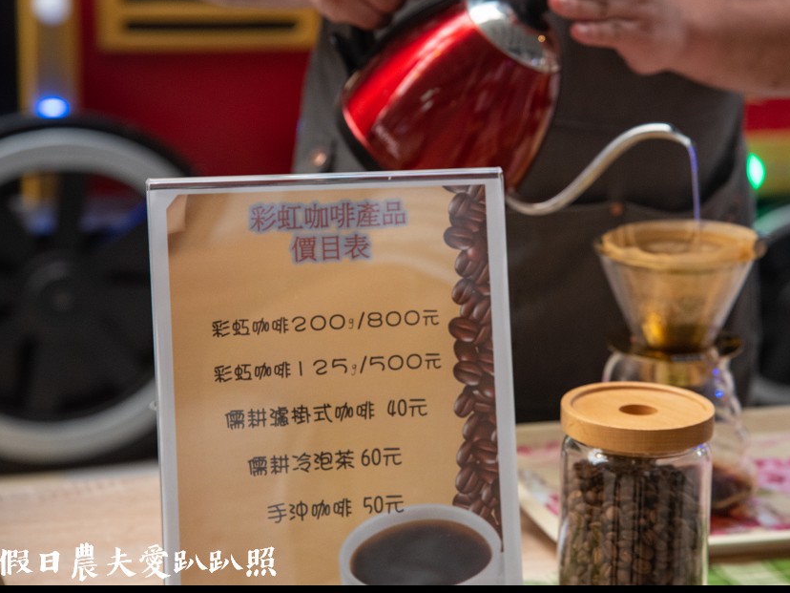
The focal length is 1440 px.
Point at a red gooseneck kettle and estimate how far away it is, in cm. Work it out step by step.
Position in the image: (466, 94)
Opposite edges: (348, 67), (691, 143)
Size in the image = sqrt((691 - 348)^2 + (143 - 67)^2) = 351 px
Actual size: about 25.8 cm
Depth = focal length * actual size / size in the image = 1440 * 25.8 / 351 = 105.8 cm
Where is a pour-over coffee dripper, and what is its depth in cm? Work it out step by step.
Position in the image: (686, 325)
Opposite edges: (657, 222), (733, 507)
Size in the image = sqrt((733 - 657)^2 + (507 - 222)^2) = 295 px
Actual size: about 20.7 cm
Depth = focal length * actual size / size in the image = 1440 * 20.7 / 295 = 101.0 cm
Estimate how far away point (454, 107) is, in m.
1.051
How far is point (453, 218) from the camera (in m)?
0.804
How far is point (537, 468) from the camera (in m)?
1.091
